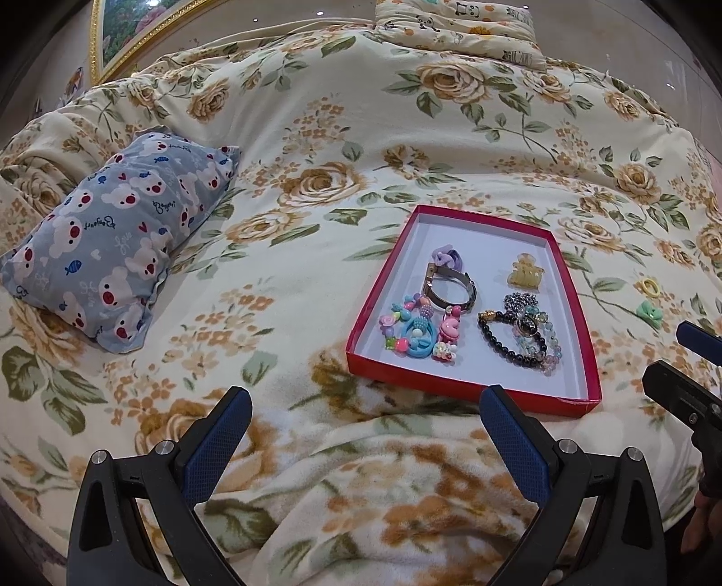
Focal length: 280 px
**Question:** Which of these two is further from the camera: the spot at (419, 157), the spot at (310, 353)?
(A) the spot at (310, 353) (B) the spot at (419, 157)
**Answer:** (B) the spot at (419, 157)

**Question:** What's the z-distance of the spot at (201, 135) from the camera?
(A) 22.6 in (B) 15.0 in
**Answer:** (A) 22.6 in

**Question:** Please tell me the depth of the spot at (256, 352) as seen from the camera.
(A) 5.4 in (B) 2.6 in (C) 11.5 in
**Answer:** (C) 11.5 in

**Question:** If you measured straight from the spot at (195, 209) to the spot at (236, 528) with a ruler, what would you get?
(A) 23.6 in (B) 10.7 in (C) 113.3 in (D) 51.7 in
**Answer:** (A) 23.6 in

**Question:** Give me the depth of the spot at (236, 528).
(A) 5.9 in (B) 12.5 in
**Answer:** (A) 5.9 in

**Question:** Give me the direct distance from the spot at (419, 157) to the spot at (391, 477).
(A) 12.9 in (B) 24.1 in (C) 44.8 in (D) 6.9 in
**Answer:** (B) 24.1 in

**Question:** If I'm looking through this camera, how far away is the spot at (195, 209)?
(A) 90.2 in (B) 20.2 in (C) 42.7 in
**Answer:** (B) 20.2 in

